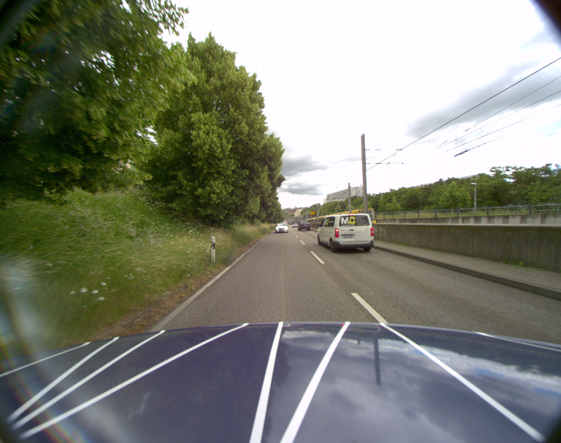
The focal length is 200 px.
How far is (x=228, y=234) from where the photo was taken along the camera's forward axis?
14.2 meters

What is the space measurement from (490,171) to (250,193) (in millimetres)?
58928

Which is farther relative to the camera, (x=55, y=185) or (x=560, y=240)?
(x=560, y=240)

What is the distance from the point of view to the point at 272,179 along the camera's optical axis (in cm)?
1562

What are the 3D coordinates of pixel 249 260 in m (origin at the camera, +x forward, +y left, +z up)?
(8.81, 1.45, -1.66)

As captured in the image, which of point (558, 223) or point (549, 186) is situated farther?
point (549, 186)

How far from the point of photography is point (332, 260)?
8.28m

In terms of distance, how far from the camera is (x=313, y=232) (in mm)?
27948

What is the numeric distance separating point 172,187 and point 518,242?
51.8ft

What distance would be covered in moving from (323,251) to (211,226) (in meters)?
8.30

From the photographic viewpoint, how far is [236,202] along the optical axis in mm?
12266

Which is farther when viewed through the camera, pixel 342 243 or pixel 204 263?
pixel 342 243

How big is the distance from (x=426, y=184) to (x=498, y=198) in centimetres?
1741

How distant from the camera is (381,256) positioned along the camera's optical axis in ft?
27.1

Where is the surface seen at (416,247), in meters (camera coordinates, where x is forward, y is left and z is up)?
(8.81, -6.04, -1.05)

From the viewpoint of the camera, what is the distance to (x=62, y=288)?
334cm

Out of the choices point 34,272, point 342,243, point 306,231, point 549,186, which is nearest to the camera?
point 34,272

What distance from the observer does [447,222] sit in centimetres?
1878

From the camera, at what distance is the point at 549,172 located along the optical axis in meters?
37.8

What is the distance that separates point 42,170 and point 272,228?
3945 centimetres

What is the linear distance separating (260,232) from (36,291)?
2190cm

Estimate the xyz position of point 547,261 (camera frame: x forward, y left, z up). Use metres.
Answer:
(4.51, -6.07, -0.87)

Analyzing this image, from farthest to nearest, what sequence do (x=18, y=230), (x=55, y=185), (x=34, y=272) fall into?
(x=18, y=230), (x=55, y=185), (x=34, y=272)
